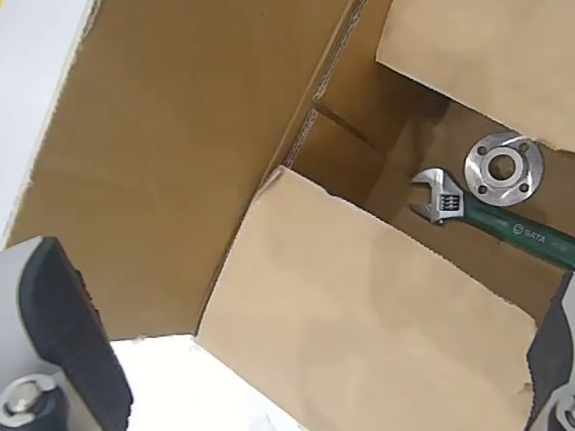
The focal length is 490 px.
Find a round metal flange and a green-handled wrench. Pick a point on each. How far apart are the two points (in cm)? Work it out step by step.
Round metal flange: pixel (506, 166), depth ≈ 36.4 cm
Green-handled wrench: pixel (448, 199), depth ≈ 37.3 cm
Difference across the image ≈ 4.9 cm
Depth difference = 37.3 - 36.4 = 0.9 cm
Total distance = √(difference across the image² + depth difference²) = √(4.9² + 0.9²) = 5.0 cm
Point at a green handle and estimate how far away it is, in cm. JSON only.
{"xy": [547, 243], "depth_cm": 34.0}
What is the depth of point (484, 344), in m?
0.236
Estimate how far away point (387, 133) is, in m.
0.390
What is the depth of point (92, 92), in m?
0.192
